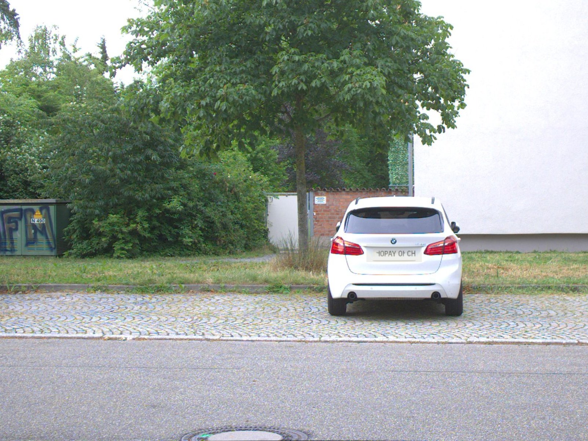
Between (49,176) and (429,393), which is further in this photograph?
(49,176)

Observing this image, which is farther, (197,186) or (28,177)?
(28,177)

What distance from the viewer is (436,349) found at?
1314 cm

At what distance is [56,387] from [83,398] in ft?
2.31

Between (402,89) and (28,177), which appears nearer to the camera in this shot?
(402,89)

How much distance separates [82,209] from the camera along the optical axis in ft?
92.5

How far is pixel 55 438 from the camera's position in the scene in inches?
296

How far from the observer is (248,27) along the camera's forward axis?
21110mm

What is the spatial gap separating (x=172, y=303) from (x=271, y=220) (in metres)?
13.8

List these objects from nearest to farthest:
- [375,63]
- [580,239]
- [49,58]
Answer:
[375,63], [580,239], [49,58]

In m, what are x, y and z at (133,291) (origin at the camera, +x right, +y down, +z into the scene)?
(-2.59, 1.15, 20.35)

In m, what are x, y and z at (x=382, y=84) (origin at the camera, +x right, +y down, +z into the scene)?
(1.40, -2.12, 19.75)

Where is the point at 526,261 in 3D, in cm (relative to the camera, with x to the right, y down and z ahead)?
(474, 84, 2568)

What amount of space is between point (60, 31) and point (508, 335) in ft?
165

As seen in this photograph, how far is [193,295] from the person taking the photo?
1962 cm

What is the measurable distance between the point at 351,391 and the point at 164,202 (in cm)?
1999

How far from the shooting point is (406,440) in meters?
7.49

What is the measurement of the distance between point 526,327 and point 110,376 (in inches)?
268

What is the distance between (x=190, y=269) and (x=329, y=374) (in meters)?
14.0

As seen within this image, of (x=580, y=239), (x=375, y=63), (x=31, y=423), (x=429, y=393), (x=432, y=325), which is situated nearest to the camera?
(x=31, y=423)

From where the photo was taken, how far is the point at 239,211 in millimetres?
30378

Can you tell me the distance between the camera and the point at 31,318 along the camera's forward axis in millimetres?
16527

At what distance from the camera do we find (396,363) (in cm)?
1125
